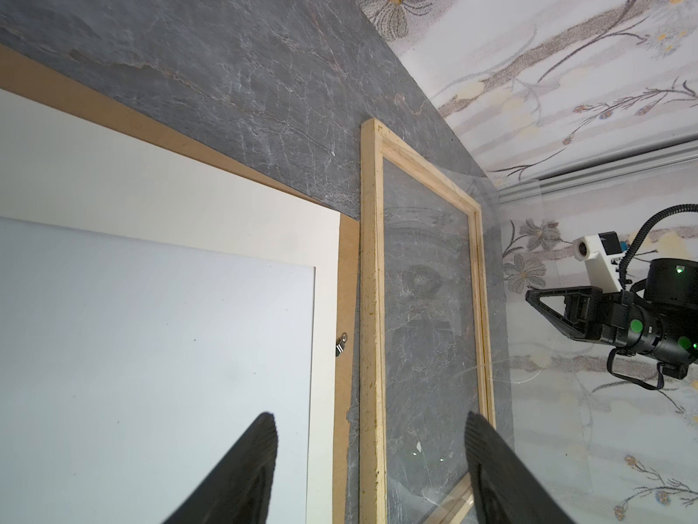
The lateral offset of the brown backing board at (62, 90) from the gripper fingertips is 14.5 centimetres to the left.
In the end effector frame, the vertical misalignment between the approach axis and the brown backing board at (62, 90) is 9.3 centimetres up.
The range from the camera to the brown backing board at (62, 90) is 13.8 centimetres.
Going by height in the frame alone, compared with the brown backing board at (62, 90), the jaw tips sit lower.
